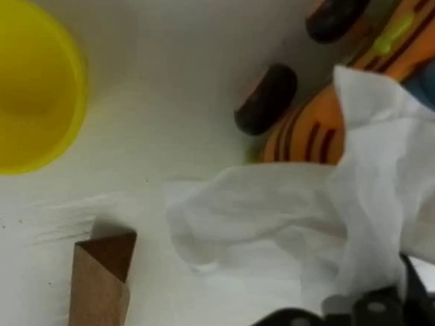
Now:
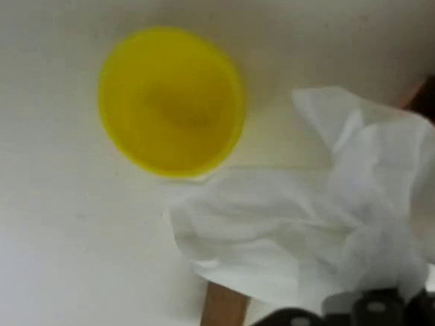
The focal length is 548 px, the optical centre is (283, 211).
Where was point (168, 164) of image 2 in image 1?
[2, 165]
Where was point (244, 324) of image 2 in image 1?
out of view
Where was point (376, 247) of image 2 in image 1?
moved
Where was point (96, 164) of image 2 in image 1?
out of view
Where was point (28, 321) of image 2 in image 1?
out of view
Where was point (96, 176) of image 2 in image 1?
out of view
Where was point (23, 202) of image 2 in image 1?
out of view
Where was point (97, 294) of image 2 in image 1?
out of view
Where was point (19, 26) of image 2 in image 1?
out of view
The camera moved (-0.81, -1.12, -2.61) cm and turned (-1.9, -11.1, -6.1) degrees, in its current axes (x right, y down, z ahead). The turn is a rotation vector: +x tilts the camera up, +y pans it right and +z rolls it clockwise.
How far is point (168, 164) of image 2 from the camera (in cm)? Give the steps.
Match in image 1: (2, 165)
Lens distortion: small
With the camera's turn undone = (2, 165) rotated by (1.9, 11.1, 6.1) degrees = (131, 128)
Shift in x = 131 − 168 = -37 px
Pixels from centre = 131 − 283 = -152 px
Depth = (focal length × move right − pixels from centre × move ahead) / shift = (548 × (-0.81) − (-152) × (-2.61)) / (-37) = (-443.88 − 396.72) / (-37) = -840.6 / (-37) = 22.7 cm
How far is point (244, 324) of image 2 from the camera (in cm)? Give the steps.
Match in image 1: out of view, so can't triangulate
Estimated depth ≈ 29.7 cm
